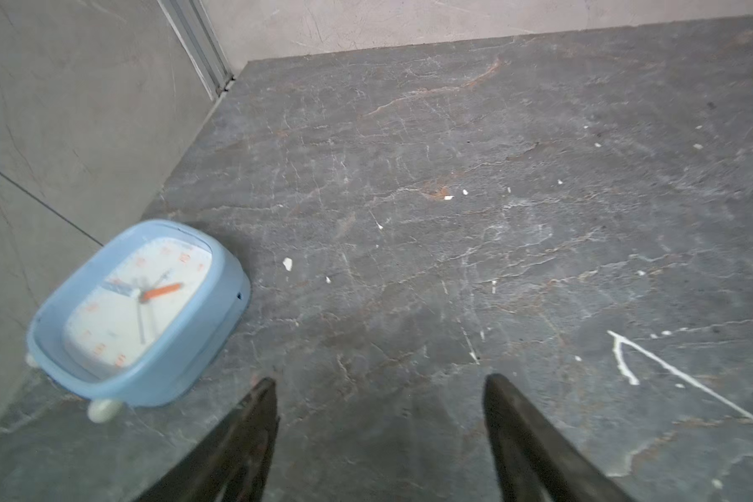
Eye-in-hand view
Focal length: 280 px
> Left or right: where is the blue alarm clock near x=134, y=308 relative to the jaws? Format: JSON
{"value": "left"}
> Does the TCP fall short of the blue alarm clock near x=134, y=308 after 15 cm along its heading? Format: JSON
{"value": false}
